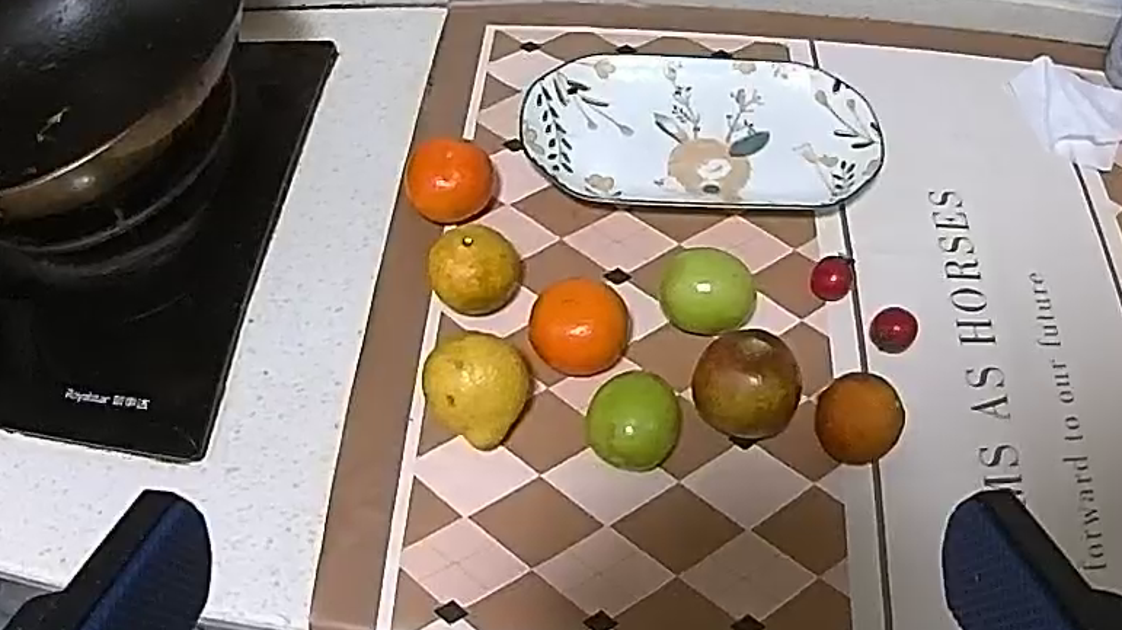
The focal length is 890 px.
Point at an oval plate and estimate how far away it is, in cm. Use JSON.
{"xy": [620, 130], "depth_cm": 67.9}
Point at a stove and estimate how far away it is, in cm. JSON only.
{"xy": [95, 326], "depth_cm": 56.8}
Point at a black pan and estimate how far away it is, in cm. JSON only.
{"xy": [61, 77], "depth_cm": 64.3}
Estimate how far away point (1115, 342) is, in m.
0.56
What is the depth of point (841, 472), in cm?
51.0
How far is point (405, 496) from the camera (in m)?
0.50
